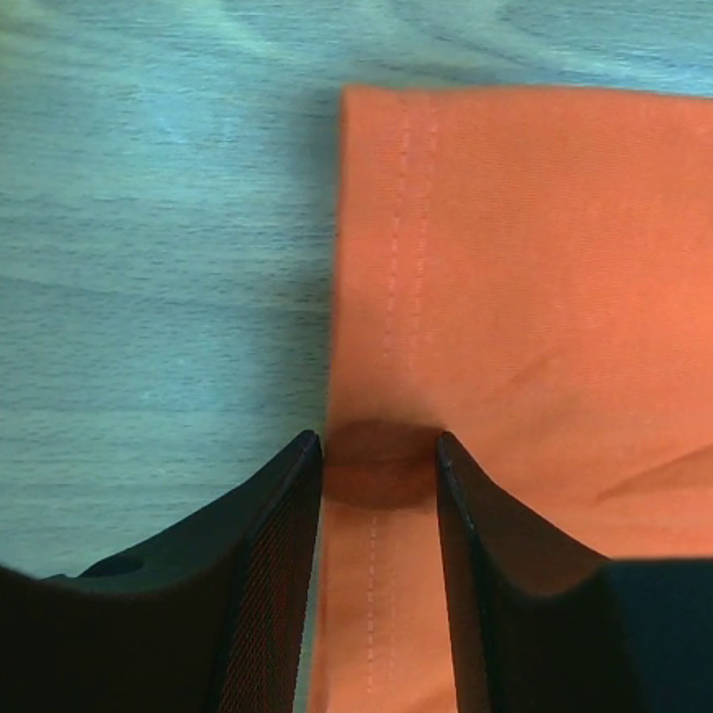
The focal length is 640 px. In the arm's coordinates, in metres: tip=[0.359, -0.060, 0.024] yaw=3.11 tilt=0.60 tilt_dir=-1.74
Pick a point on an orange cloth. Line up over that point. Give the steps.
Orange cloth: pixel (650, 296)
Going straight down, the gripper lands at: (373, 435)
Gap right in the picture ≈ 0.066 m
Gap up in the picture ≈ 0.033 m
Picture right, in the arm's axes = (cos(yaw), sin(yaw)) = (cos(3.11), sin(3.11)) = (-1.000, 0.032)
Picture up, in the arm's axes = (-sin(yaw), cos(yaw)) = (-0.032, -1.000)
Move = gap right × picture right + gap up × picture up = 0.066 × (-1.000, 0.032) + 0.033 × (-0.032, -1.000) = (-0.067, -0.031) m
Goal = tip + move = (0.359, -0.060) + (-0.067, -0.031) = (0.292, -0.091) m
Distance to move = √((-0.067)² + (-0.031)²) = 0.074 m
Lined up already (within 0.02 m)? 0.074 ≥ 0.02, so no
